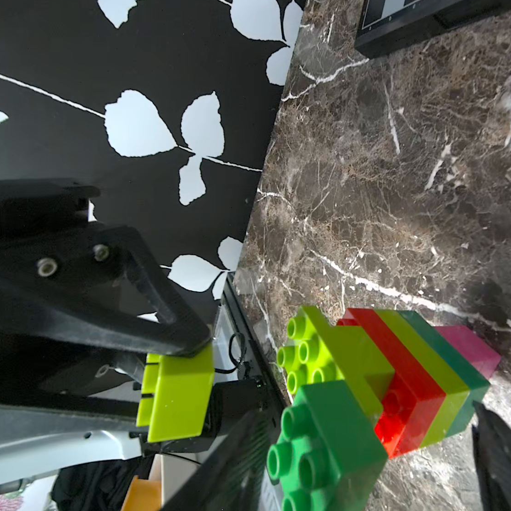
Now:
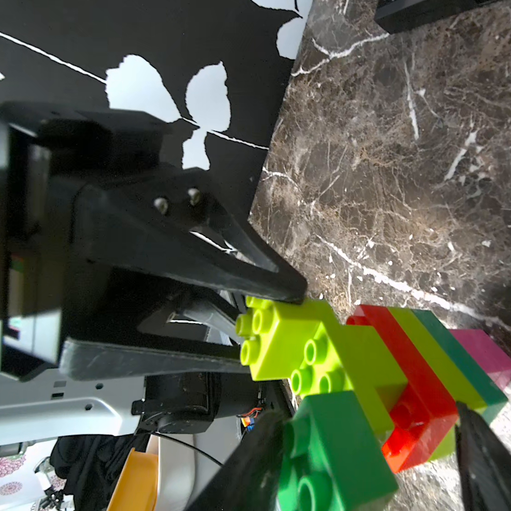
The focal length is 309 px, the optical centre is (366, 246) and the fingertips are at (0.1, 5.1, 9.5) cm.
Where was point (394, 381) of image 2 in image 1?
[382, 371]
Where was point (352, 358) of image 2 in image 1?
[342, 354]
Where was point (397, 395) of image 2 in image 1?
[386, 385]
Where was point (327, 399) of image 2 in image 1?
[321, 388]
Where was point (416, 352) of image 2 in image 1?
[401, 346]
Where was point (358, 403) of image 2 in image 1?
[349, 390]
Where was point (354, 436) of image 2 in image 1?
[346, 416]
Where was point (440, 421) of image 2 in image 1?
[426, 403]
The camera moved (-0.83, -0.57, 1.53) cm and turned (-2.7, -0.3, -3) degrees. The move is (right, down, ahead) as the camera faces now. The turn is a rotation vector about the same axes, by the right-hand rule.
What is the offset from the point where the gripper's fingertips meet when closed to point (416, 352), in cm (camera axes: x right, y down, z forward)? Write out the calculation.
Same point in image 1: (401, 346)
Lens distortion: small
Corrected for the turn = (401, 346) rotated by (2.7, 0.3, 3) degrees = (397, 332)
Parallax in y = 332 - 352 = -20 px
Pixels from centre = 332 - 246 = 86 px
Depth = (focal length · move down - pixels from centre · move ahead) / parallax = (309 · (-0.57) - 86 · 1.53) / (-20) = (-176.13 - 131.58) / (-20) = -307.71 / (-20) = 15.4 cm
Right of the camera ≈ 2.5 cm
Down from the camera ≈ 4.9 cm
Offset = (right, down, depth) - fingertips = (2.5, 4.9, 15.4) - (0.1, 5.1, 9.5) = (2.4, -0.2, 5.9) cm
Would closing now pinch that exact spot? no
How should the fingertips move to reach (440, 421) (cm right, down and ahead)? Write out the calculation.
Same point in image 1: (426, 403)
Lens distortion: small
Corrected for the turn = (426, 403) rotated by (2.7, 0.3, 3) degrees = (419, 388)
Parallax in y = 388 - 421 = -33 px
Pixels from centre = 388 - 246 = 142 px
Depth = (focal length · move down - pixels from centre · move ahead) / parallax = (309 · (-0.57) - 142 · 1.53) / (-33) = (-176.13 - 217.26) / (-33) = -393.39 / (-33) = 11.9 cm
Right of the camera ≈ 2.8 cm
Down from the camera ≈ 6.3 cm
Offset = (right, down, depth) - fingertips = (2.8, 6.3, 11.9) - (0.1, 5.1, 9.5) = (2.7, 1.2, 2.4) cm
Would closing now pinch that exact spot? no
